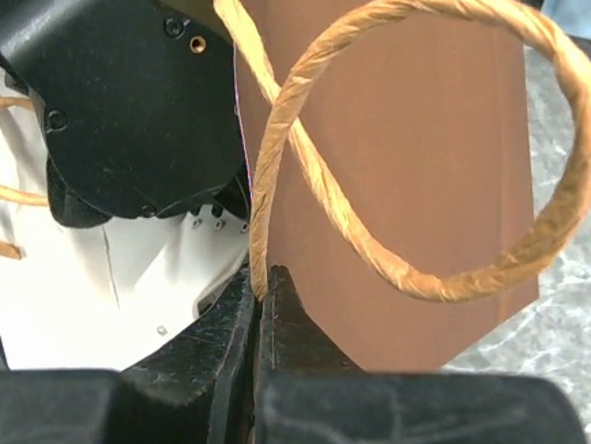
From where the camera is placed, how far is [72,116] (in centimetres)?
12.8

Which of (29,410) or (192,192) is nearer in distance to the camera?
(29,410)

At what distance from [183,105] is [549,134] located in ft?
1.46

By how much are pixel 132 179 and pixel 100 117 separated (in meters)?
0.02

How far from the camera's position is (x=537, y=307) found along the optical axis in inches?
19.80

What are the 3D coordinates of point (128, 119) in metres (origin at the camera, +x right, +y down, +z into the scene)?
(-0.042, -0.026, 0.133)

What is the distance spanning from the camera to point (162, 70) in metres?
0.13

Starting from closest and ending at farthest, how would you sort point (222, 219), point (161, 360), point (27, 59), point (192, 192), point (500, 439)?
point (500, 439) < point (161, 360) < point (27, 59) < point (192, 192) < point (222, 219)

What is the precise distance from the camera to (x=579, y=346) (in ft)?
1.68

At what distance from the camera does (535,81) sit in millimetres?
490

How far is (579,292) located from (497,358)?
10.1cm

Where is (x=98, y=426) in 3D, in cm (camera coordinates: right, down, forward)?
(-1.2, 1.2, 3.2)

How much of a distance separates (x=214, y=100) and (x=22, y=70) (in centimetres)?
4.6

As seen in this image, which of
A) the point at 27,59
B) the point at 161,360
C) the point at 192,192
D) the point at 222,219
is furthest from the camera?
the point at 222,219

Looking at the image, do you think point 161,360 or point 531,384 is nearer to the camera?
point 531,384

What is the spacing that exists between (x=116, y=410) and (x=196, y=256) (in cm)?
21.7

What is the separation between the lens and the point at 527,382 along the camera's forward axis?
0.115 feet

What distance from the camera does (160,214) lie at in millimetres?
150

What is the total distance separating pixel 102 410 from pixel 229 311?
2.96 inches

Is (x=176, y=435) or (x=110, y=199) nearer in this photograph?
(x=176, y=435)

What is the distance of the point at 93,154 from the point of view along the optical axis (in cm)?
13.3

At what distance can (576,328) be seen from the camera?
51.0 centimetres

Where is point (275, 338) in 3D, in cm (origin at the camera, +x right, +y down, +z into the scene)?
(-0.3, 2.0, 9.3)
